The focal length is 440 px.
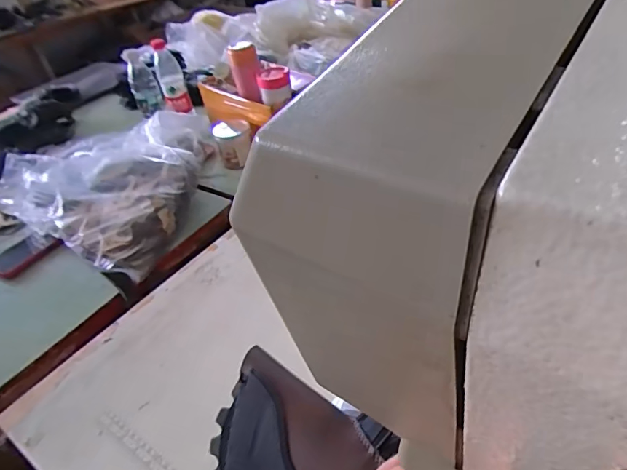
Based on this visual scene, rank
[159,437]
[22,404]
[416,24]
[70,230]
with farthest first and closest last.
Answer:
1. [70,230]
2. [22,404]
3. [159,437]
4. [416,24]

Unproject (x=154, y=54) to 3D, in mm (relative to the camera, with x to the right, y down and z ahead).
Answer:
(-398, -457, 1132)

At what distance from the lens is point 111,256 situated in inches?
30.92

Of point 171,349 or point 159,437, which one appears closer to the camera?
point 159,437

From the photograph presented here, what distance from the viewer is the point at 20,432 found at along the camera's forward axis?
1.710ft

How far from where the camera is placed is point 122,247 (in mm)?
812

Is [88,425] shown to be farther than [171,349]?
No

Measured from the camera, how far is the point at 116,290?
0.742m

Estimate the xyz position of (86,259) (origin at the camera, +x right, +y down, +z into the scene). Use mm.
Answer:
(-407, 44, 814)

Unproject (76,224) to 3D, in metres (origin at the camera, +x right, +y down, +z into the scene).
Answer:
(-0.446, -0.020, 0.854)

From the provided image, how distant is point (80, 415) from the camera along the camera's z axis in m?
0.520

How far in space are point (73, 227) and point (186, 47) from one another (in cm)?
103.0

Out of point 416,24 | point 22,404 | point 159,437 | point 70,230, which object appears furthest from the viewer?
point 70,230

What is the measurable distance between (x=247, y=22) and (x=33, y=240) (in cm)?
104.2

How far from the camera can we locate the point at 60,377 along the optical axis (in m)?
0.568

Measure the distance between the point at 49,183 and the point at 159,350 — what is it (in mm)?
497

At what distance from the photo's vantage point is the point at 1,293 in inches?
34.22

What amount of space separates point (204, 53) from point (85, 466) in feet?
4.828

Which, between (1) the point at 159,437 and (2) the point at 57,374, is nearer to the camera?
(1) the point at 159,437

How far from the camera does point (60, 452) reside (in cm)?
49.3

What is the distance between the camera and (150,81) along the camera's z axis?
1.131 metres

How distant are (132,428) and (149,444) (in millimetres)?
34

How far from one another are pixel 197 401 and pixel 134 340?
0.457ft
